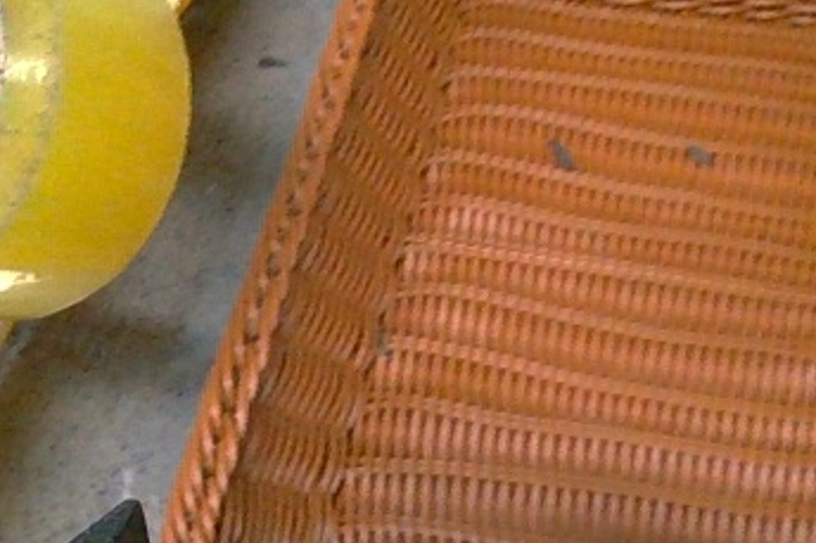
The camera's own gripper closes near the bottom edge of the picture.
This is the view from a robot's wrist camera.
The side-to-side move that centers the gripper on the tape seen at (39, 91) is 8.9cm left.
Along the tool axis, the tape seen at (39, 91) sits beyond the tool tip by 10.9cm.
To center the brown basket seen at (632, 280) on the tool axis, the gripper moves 6.2cm right and 9.6cm down.
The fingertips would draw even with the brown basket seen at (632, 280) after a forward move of 23.7cm.
